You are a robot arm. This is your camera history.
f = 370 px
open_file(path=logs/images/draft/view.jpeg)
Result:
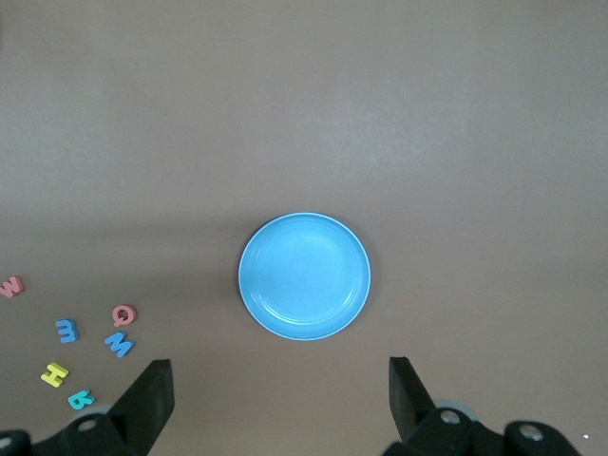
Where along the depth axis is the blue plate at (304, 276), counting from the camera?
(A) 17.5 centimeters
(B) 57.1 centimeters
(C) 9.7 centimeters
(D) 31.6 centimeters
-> B
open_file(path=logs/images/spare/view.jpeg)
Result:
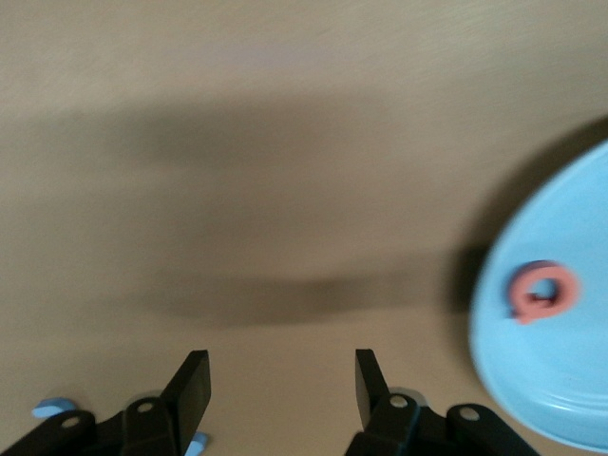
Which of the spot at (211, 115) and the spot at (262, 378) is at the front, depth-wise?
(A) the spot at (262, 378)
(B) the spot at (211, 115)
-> B
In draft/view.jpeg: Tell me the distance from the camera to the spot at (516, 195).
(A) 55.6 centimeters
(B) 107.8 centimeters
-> A
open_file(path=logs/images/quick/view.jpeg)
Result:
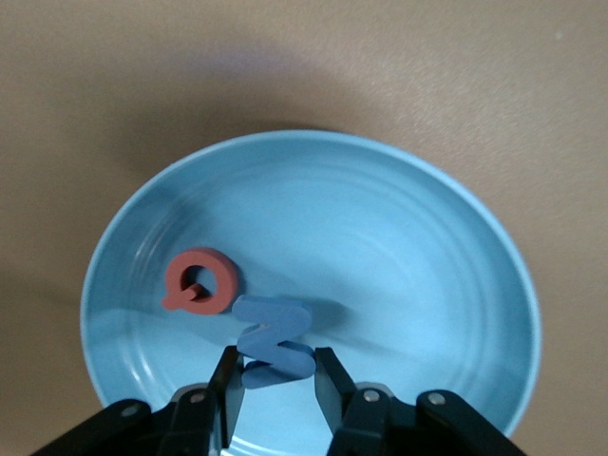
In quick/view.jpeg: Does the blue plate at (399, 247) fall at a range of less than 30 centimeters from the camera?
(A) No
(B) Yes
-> B
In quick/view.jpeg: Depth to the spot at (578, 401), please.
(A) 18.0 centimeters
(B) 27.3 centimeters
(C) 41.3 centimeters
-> A
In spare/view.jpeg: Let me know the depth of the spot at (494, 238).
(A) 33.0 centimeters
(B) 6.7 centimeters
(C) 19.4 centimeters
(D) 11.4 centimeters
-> C
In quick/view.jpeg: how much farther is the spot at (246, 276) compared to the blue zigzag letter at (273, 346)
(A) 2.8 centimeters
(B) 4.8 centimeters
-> A
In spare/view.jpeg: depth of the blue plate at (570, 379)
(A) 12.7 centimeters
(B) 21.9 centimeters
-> B
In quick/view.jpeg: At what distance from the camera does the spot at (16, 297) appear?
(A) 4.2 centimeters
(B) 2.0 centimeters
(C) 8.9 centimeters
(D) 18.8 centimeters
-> D
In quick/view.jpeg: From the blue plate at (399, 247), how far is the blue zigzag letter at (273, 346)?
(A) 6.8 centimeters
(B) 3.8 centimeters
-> A
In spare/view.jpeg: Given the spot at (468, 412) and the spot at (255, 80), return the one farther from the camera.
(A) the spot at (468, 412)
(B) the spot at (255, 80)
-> B
